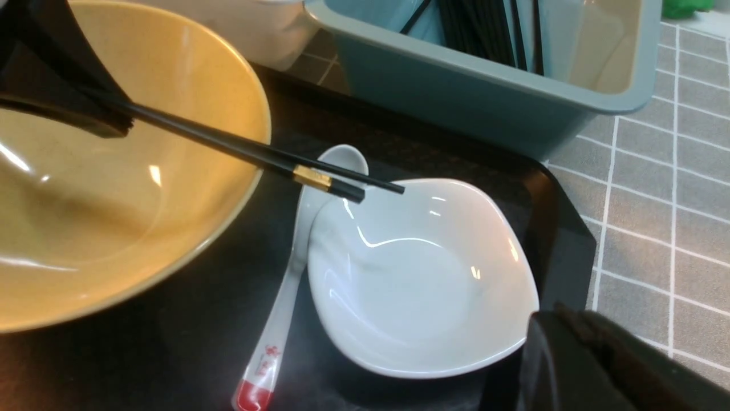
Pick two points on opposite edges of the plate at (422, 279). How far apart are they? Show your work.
True size ≈ 12.6 cm
Edge pixels: (316, 310), (523, 250)
Size in pixels = √((523 − 316)² + (310 − 250)²) = 216 px
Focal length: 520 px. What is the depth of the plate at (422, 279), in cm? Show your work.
Distance from the camera = focal length × true size / size in pixels = 520 × 12.6 / 216 = 30.3 cm
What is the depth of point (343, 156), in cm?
34.1
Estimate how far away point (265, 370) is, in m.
0.279
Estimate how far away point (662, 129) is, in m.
0.430
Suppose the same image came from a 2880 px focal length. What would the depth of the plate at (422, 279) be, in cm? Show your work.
Distance from the camera = focal length × true size / size in pixels = 2880 × 12.6 / 216 = 168.0 cm
